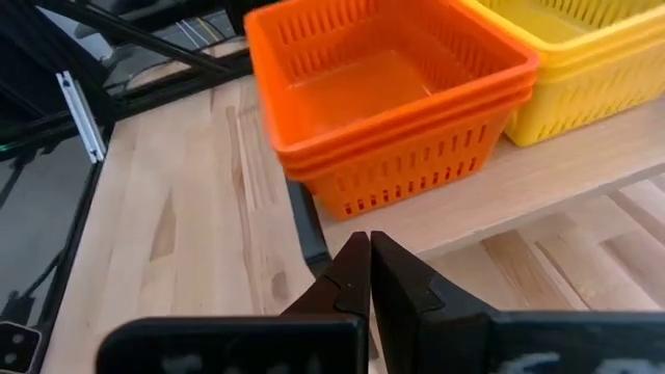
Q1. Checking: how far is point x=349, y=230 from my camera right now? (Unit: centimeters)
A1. about 18.5 cm

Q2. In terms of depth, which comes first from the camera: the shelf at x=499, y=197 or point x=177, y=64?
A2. the shelf at x=499, y=197

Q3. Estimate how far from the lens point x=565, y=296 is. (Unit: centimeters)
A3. about 28.0 cm

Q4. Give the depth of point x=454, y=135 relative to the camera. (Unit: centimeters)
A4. about 15.3 cm

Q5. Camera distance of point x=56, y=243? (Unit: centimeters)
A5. about 45.2 cm

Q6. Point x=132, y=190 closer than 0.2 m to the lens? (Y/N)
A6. N

